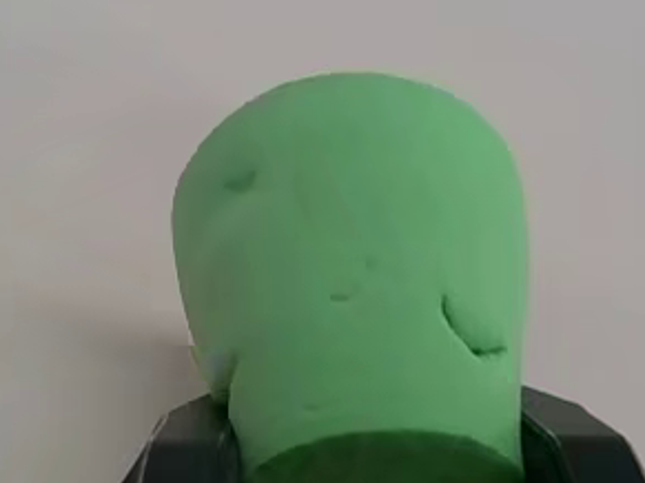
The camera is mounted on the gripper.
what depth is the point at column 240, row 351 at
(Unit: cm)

I'd estimate 8.3cm.

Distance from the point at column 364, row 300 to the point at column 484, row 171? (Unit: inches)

Roughly 0.9in.

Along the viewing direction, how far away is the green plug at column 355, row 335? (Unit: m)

That's 0.077m.

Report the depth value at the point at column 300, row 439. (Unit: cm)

I'd estimate 7.2cm.

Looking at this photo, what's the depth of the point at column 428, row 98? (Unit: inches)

Close to 3.7in.

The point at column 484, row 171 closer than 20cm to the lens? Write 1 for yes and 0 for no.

1

